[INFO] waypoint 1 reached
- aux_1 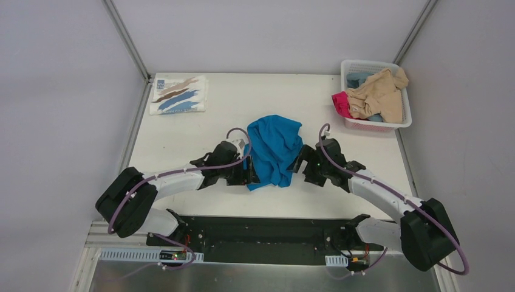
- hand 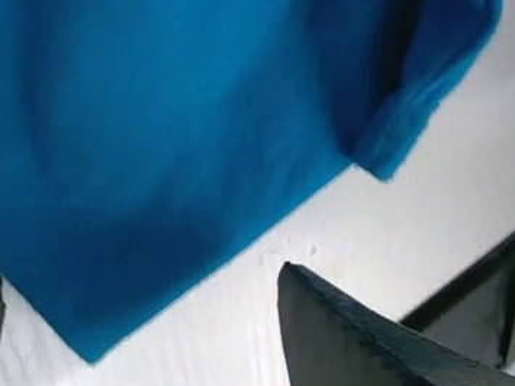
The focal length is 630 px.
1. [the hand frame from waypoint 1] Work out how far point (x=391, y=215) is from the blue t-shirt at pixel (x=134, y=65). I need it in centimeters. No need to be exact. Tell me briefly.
It's about 15 cm.
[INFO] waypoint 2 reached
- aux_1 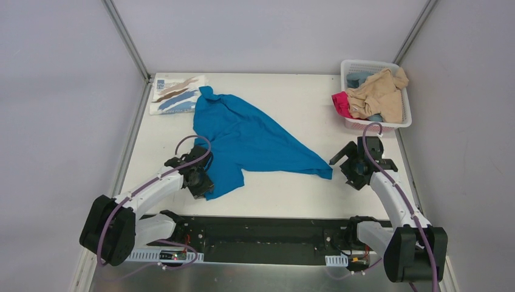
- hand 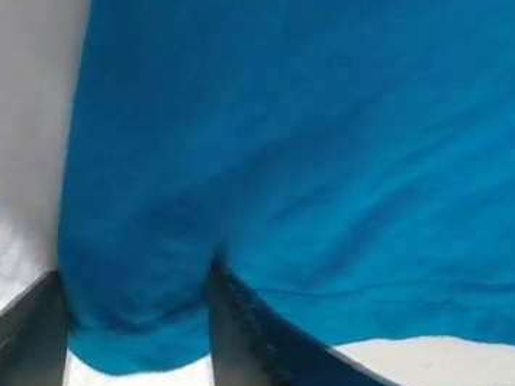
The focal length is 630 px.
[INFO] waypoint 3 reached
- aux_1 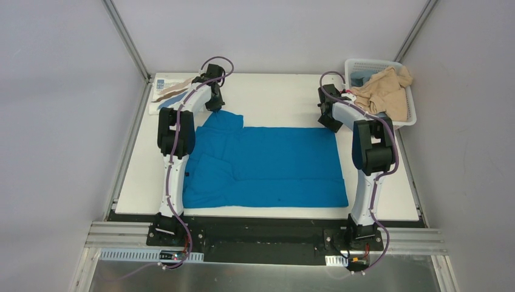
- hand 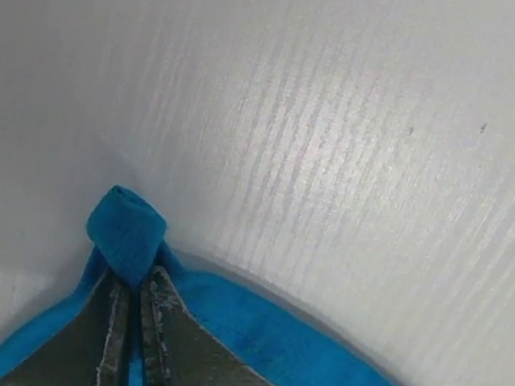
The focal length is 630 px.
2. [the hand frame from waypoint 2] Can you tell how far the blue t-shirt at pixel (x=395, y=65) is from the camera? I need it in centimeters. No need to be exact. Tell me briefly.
Roughly 13 cm from the viewpoint.
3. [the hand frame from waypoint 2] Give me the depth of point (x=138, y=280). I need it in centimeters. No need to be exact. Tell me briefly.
About 15 cm.
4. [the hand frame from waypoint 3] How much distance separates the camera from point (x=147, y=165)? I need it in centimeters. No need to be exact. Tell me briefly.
Maybe 14 cm.
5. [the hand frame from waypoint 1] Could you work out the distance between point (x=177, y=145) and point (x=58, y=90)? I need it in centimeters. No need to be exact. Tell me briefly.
About 4 cm, straight-line.
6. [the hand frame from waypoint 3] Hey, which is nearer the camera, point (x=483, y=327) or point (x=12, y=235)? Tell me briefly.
Point (x=12, y=235), it seems.
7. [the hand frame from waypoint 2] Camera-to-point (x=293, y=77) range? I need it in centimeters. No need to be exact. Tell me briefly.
12 cm.
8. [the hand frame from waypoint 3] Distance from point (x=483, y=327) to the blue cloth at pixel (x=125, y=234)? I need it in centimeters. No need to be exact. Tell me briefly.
Around 10 cm, point to point.
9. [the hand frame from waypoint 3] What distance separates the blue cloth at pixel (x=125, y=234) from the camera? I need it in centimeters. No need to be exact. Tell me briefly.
Estimated at 14 cm.
